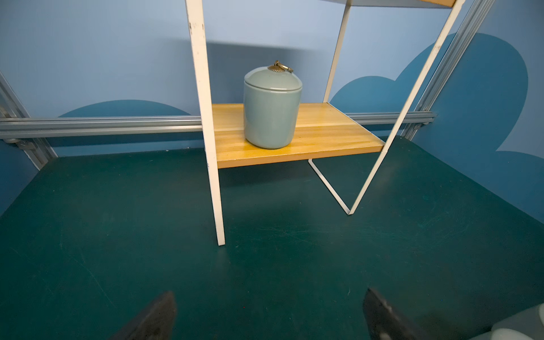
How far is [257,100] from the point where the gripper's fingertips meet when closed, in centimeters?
19.3

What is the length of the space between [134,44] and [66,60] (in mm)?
134

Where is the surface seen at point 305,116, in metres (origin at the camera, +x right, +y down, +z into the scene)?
(0.070, -0.121, 0.359)

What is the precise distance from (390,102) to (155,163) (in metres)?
0.806

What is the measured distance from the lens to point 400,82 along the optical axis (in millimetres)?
672

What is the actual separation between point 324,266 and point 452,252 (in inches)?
10.16

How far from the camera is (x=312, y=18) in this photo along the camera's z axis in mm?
477

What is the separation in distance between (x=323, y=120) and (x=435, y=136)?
2.068 feet

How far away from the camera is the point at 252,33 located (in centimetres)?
45.5

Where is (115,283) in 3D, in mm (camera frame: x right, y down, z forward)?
(-214, 128, 266)

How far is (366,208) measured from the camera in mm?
415

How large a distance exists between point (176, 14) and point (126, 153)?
31.5cm

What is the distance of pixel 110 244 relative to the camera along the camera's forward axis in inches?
11.95

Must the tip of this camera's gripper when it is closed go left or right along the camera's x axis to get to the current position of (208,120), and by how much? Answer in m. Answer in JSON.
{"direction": "left", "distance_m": 0.062}

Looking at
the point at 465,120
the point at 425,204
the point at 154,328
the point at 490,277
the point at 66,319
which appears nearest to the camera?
the point at 154,328

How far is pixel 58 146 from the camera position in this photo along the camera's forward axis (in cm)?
45.7

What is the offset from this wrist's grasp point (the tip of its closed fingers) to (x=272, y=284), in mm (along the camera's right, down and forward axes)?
(6, 88, 190)

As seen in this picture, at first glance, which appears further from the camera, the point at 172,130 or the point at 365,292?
the point at 172,130

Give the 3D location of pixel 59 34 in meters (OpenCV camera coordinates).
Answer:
(-0.401, -0.271, 0.366)

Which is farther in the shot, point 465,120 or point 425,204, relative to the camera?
point 465,120

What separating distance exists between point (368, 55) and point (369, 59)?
1.1 cm

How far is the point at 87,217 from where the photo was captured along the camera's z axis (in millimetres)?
334

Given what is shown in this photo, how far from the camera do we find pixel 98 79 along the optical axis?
424 mm

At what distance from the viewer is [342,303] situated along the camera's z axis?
0.908ft

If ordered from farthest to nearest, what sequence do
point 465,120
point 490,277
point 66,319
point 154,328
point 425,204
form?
1. point 465,120
2. point 425,204
3. point 490,277
4. point 66,319
5. point 154,328

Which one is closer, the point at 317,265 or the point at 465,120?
the point at 317,265

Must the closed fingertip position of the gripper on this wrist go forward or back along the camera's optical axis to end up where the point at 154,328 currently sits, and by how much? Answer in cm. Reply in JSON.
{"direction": "back", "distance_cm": 1.8}
